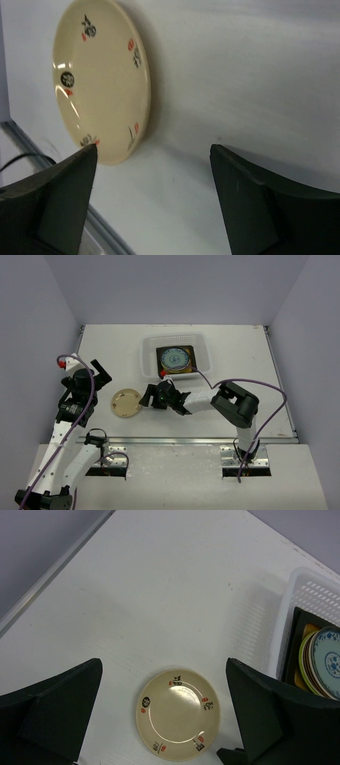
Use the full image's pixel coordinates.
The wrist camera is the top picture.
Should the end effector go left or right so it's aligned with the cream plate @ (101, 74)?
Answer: Confirmed: left.
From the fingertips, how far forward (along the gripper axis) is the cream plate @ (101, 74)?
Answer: Estimated 9.1 cm.
